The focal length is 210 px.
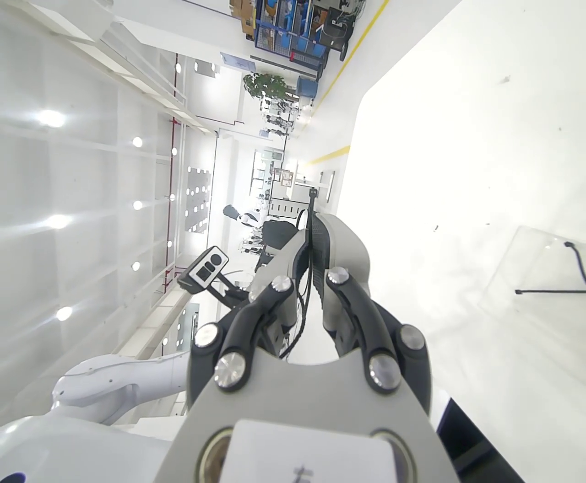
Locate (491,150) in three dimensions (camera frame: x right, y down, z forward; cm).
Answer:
(23.4, -9.8, 26.4)

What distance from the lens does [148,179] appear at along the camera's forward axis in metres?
5.737

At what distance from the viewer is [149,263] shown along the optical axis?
242.48 inches

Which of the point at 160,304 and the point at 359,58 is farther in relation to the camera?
the point at 160,304

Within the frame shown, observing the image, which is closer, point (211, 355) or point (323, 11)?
point (211, 355)

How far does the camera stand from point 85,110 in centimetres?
399.5

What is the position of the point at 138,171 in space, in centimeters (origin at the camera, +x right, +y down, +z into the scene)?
(-454.2, -144.2, 535.8)

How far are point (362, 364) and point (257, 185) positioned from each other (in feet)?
23.463

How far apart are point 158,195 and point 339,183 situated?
621.3cm

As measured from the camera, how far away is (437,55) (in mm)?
382

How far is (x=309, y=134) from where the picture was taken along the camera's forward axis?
5.008 m

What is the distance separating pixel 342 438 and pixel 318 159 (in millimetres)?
4226

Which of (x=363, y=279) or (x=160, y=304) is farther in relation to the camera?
(x=160, y=304)

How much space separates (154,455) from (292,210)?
145.53 inches

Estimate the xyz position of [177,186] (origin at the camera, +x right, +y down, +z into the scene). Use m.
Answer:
(-4.427, -1.308, 6.767)

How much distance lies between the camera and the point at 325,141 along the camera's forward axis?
3.782 m

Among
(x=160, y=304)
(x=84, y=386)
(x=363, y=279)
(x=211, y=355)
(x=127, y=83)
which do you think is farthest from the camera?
(x=160, y=304)

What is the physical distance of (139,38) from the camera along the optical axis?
408.8cm

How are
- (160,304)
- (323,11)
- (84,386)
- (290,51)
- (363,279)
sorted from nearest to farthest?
(363,279), (84,386), (323,11), (290,51), (160,304)

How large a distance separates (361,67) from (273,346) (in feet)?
10.771

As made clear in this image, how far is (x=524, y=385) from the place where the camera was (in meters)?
0.201

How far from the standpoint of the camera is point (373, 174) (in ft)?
1.826

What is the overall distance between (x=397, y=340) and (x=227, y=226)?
296.99 inches
